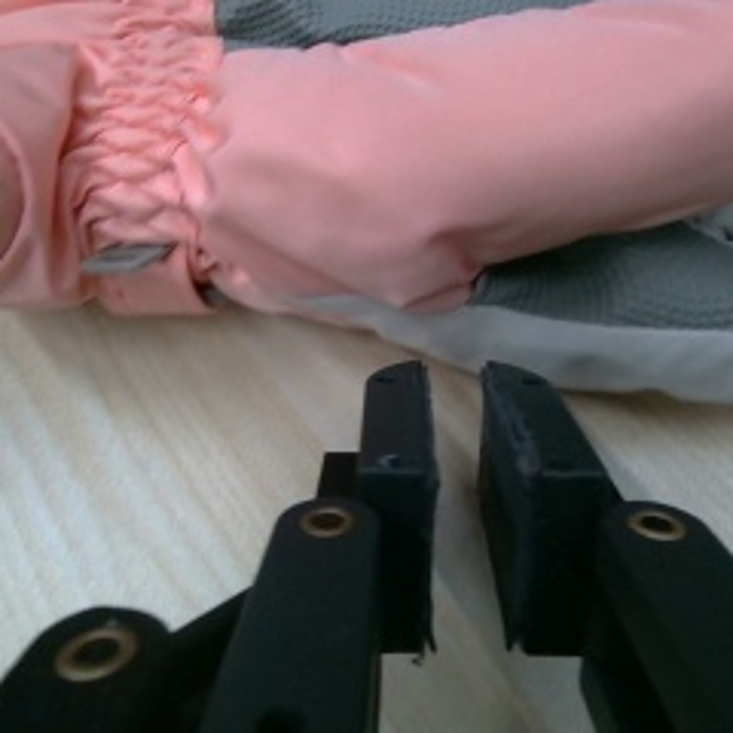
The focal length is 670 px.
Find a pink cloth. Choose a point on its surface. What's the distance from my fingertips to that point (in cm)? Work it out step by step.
Where the fingertips would meet: at (439, 404), depth ≈ 11.2 cm
Pink cloth: at (380, 163), depth ≈ 9.0 cm
Forward = object depth - fingertip depth = 9.0 - 11.2 = -2.2 cm
Right of the fingertips ≈ -1.0 cm
Down from the fingertips ≈ -3.4 cm
Total distance = √(forward² + right² + down²) = √((-2.2)² + (-1.0)² + (-3.4)²) = 4.2 cm
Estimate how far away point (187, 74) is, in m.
0.111
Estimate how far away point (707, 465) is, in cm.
11.5
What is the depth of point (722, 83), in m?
0.085
